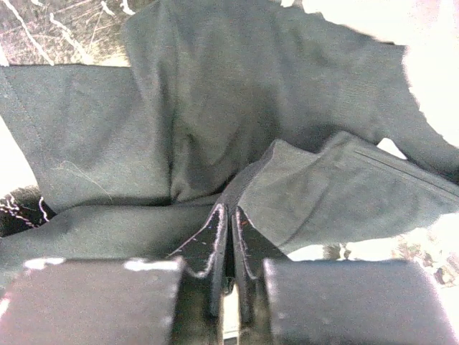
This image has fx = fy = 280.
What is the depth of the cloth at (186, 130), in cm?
23.1
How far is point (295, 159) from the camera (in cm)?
22.2
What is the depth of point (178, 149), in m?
0.228
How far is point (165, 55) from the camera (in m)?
0.190
